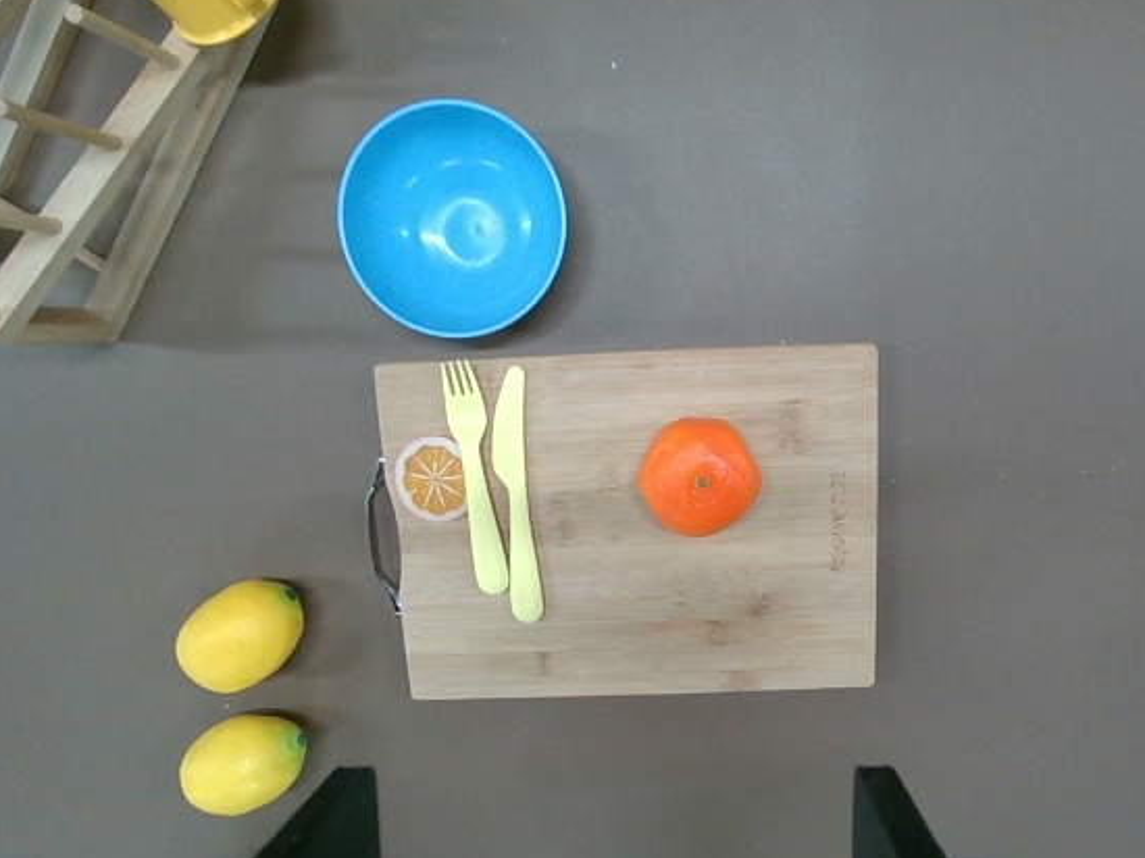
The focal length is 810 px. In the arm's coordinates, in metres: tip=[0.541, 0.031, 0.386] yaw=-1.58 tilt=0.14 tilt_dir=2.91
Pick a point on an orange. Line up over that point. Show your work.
Orange: at (700, 480)
Where the gripper would land: (667, 462)
Offset right in the image ≈ 0.020 m
Offset up in the image ≈ -0.010 m
Image right, in the arm's axes = (cos(yaw), sin(yaw)) = (cos(-1.58), sin(-1.58)) = (-0.009, -1.000)
Image up, in the arm's axes = (-sin(yaw), cos(yaw)) = (1.000, -0.009)
Move = offset right × image right + offset up × image up = 0.020 × (-0.009, -1.000) + (-0.010) × (1.000, -0.009) = (-0.010, -0.020) m
Goal = tip + move = (0.541, 0.031) + (-0.010, -0.020) = (0.531, 0.011) m
Distance to move = √((-0.010)² + (-0.020)²) = 0.022 m
Already lined up (within 0.02 m)? 0.022 ≥ 0.02, so no
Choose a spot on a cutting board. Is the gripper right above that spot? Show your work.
Cutting board: at (760, 604)
Where the gripper would land: (667, 462)
Offset right in the image ≈ 0.060 m
Offset up in the image ≈ -0.111 m
Image right, in the arm's axes = (cos(yaw), sin(yaw)) = (cos(-1.58), sin(-1.58)) = (-0.009, -1.000)
Image up, in the arm's axes = (-sin(yaw), cos(yaw)) = (1.000, -0.009)
Move = offset right × image right + offset up × image up = 0.060 × (-0.009, -1.000) + (-0.111) × (1.000, -0.009) = (-0.112, -0.059) m
Goal = tip + move = (0.541, 0.031) + (-0.112, -0.059) = (0.429, -0.028) m
Distance to move = √((-0.112)² + (-0.059)²) = 0.127 m
Lined up (within 0.02 m)? 0.127 ≥ 0.02, so no
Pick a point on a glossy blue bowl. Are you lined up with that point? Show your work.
Glossy blue bowl: at (450, 198)
Where the gripper would land: (667, 462)
Offset right in the image ≈ -0.133 m
Offset up in the image ≈ 0.160 m
Image right, in the arm's axes = (cos(yaw), sin(yaw)) = (cos(-1.58), sin(-1.58)) = (-0.009, -1.000)
Image up, in the arm's axes = (-sin(yaw), cos(yaw)) = (1.000, -0.009)
Move = offset right × image right + offset up × image up = -0.133 × (-0.009, -1.000) + 0.160 × (1.000, -0.009) = (0.161, 0.132) m
Goal = tip + move = (0.541, 0.031) + (0.161, 0.132) = (0.702, 0.163) m
Distance to move = √(0.161² + 0.132²) = 0.208 m
Lined up (within 0.02 m)? 0.208 ≥ 0.02, so no
